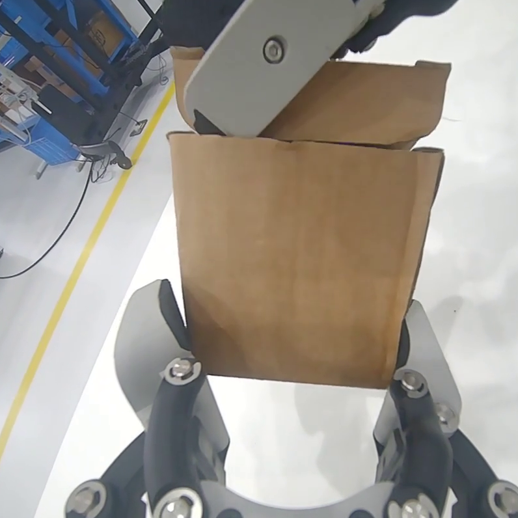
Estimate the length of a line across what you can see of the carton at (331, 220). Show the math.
Real size ≈ 8.0 cm
Edge pixels: (176, 211), (427, 227)
Size in pixels = √((427 - 176)² + (227 - 211)²) = 252 px
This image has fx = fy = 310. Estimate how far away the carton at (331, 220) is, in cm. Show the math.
Depth = focal length × real size / size in pixels = 310 × 8.0 / 252 = 9.8 cm
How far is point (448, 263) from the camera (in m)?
0.21
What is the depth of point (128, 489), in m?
0.08
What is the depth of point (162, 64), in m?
2.27
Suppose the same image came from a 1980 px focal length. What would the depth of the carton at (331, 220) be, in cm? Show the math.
Depth = focal length × real size / size in pixels = 1980 × 8.0 / 252 = 62.9 cm
